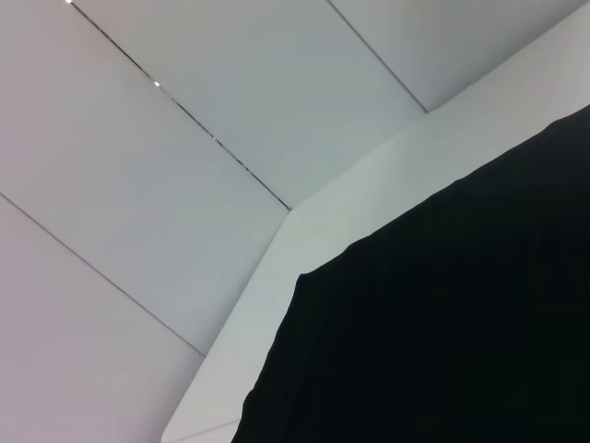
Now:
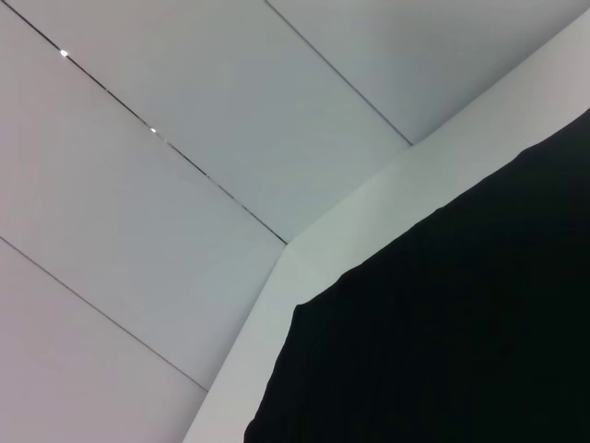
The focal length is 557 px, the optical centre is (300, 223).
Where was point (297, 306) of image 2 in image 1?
[300, 276]
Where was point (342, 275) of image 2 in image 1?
[349, 245]
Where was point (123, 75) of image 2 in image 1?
[125, 23]
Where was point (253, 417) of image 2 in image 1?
[252, 388]
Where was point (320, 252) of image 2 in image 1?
[325, 220]
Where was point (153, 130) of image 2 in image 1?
[156, 84]
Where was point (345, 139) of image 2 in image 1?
[356, 103]
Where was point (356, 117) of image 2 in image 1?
[369, 80]
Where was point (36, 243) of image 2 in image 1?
[30, 198]
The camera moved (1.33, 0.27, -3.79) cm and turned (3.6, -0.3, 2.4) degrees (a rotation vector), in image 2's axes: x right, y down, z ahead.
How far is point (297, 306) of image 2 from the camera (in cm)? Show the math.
Match in image 1: (300, 276)
Lens distortion: small
With the camera's turn undone = (300, 276) rotated by (-3.6, 0.3, -2.4) degrees = (306, 311)
Shift in x = 306 - 297 = 9 px, too small to triangulate
Depth by eye ≈ 91.6 cm
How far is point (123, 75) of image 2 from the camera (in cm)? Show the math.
Match in image 1: (125, 23)
Lens distortion: small
With the camera's turn undone = (125, 23) rotated by (-3.6, 0.3, -2.4) degrees = (124, 69)
Shift in y = 69 - 75 = -6 px, too small to triangulate
Depth by eye ≈ 108.9 cm
